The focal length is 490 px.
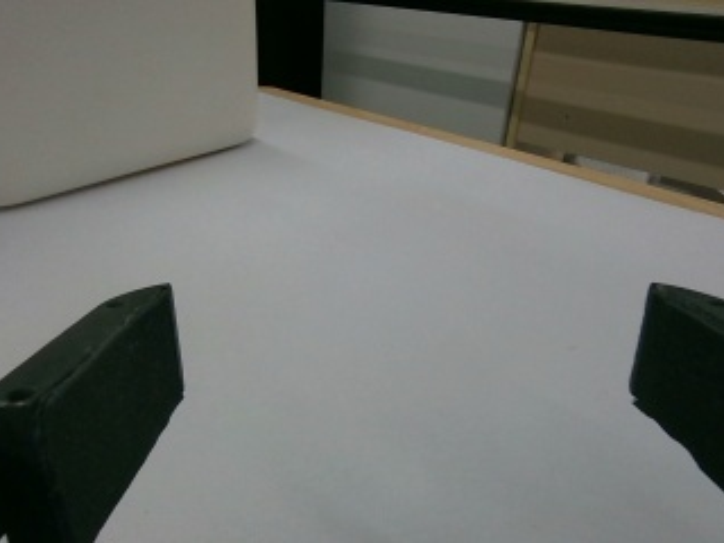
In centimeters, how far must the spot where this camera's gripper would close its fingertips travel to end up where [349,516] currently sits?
8.1

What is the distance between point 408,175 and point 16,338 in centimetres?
29.1

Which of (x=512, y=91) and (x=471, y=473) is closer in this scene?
(x=471, y=473)

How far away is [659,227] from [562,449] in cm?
23.2

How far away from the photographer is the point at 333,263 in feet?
0.935

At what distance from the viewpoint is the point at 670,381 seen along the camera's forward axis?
0.279 ft

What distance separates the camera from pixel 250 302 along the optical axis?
250 mm

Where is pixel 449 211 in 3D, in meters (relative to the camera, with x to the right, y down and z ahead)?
(0.062, -0.043, 0.350)

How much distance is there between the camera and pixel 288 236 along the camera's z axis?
0.311 m

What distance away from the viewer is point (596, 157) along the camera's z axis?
4.564ft

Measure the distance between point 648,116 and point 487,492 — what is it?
1394 millimetres

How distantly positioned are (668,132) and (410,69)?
0.789 metres

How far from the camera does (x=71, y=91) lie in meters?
0.316

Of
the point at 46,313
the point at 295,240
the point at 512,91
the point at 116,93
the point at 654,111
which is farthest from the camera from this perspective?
the point at 512,91

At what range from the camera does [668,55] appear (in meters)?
1.187

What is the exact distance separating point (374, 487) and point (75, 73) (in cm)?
31.2

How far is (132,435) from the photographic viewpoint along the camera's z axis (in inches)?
3.01

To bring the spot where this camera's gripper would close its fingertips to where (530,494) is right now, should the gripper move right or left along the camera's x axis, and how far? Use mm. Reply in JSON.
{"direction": "right", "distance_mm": 47}

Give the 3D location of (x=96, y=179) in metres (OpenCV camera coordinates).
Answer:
(-0.192, -0.066, 0.354)

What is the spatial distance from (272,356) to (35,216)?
0.712 ft

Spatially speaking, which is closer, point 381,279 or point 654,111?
point 381,279

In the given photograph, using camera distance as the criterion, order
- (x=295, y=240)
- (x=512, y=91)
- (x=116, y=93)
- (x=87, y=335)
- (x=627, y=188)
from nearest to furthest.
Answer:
(x=87, y=335), (x=295, y=240), (x=116, y=93), (x=627, y=188), (x=512, y=91)

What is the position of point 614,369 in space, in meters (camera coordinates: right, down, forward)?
(0.112, 0.044, 0.216)

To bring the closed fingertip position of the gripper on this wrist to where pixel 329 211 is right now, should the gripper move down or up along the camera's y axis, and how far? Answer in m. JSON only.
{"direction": "up", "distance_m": 0.050}

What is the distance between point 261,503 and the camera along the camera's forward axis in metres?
0.157

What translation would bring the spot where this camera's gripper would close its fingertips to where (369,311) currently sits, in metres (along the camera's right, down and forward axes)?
(-0.005, 0.011, 0.134)

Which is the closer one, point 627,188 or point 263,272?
point 263,272
